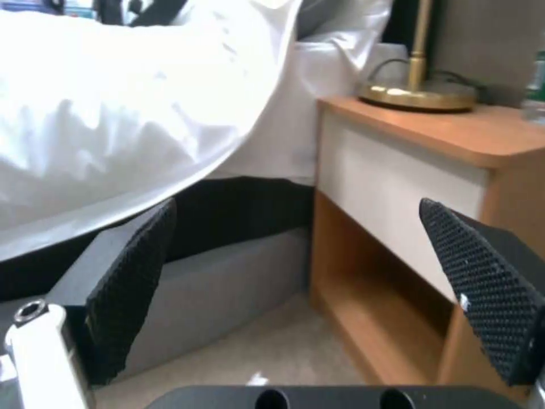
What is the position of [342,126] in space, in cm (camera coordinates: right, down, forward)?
(14.2, -11.9, 56.4)

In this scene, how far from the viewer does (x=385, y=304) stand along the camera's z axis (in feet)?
2.329

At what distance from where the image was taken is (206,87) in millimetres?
485

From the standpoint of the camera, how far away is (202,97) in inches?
18.91

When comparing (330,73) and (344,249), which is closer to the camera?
(330,73)

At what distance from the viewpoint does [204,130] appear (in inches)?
18.86

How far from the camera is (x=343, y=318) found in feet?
2.218

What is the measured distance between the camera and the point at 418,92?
495mm

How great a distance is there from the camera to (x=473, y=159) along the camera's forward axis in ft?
1.095

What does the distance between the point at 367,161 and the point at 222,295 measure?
42.6 centimetres

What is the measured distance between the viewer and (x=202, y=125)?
47.7cm

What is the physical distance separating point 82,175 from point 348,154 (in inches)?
18.71

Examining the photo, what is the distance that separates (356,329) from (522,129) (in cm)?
42.8

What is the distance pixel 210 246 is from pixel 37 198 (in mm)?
327

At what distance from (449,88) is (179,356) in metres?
0.740

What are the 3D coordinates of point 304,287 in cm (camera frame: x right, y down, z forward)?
(9.3, 18.9, 84.1)

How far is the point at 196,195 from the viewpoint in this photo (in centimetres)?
58.0

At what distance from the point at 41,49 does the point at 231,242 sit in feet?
1.451

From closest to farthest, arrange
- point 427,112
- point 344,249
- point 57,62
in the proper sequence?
point 57,62, point 427,112, point 344,249

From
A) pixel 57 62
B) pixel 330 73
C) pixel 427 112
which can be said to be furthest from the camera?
pixel 330 73

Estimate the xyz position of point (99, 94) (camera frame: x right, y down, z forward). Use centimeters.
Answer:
(-26.9, -12.7, 42.2)

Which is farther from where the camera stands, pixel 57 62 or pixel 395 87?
pixel 395 87

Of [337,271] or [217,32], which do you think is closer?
[217,32]
